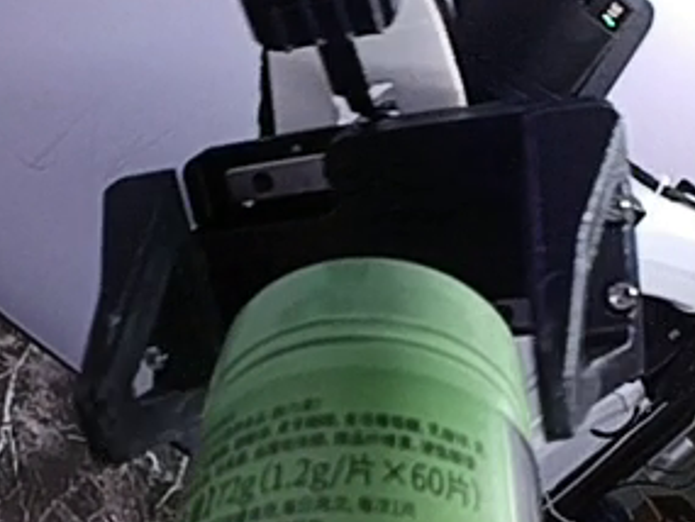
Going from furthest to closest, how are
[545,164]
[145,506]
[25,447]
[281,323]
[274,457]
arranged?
1. [145,506]
2. [25,447]
3. [545,164]
4. [281,323]
5. [274,457]

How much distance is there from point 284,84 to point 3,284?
0.60 metres

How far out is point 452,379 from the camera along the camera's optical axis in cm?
10.1

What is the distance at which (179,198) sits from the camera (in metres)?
0.20

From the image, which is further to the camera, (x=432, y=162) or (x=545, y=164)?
(x=432, y=162)

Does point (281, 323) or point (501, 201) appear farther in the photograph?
point (501, 201)

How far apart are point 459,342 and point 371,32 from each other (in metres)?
0.10

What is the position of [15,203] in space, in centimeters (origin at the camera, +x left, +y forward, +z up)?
(29.3, 70.0, 5.2)

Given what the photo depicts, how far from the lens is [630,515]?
86.3 centimetres

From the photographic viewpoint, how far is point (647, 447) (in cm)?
81.0

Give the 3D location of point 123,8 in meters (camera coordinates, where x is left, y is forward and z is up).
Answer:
(0.182, 0.647, 0.207)

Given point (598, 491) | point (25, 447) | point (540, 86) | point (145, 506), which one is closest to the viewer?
point (540, 86)

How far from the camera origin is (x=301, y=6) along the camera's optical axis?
184mm

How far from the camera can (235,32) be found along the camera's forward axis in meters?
0.66

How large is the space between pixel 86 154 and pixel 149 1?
0.467 feet

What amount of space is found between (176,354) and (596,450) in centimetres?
73.0

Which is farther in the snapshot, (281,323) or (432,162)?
(432,162)

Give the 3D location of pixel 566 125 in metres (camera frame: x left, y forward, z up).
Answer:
(-0.048, 0.176, 0.029)

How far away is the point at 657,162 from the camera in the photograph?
71.2 centimetres

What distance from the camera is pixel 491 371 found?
0.11m

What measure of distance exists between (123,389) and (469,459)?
96mm

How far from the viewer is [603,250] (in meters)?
0.18

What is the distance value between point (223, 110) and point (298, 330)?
59.9 centimetres
